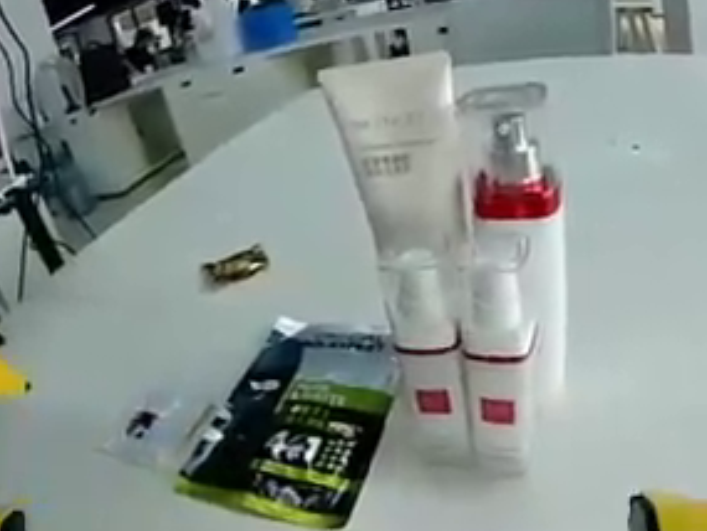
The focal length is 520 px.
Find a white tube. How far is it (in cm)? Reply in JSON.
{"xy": [393, 112], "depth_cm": 21.9}
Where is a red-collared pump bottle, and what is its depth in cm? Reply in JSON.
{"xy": [514, 187], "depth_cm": 20.4}
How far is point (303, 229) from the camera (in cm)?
54.2
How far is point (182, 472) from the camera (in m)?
0.293
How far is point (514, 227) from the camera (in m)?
0.205
